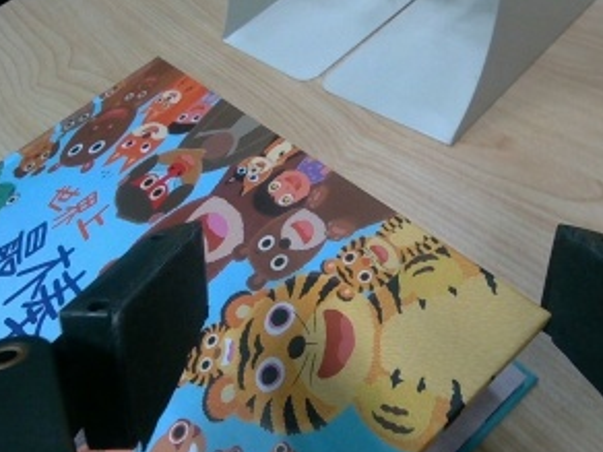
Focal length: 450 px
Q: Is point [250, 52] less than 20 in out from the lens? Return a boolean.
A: True
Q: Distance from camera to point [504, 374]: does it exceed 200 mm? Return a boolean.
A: False
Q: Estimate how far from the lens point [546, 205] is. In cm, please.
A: 15.6 cm.
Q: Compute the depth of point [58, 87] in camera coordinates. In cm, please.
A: 32.2 cm.
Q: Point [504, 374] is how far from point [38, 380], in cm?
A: 11.8 cm.
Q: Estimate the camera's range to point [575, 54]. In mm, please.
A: 193 mm.
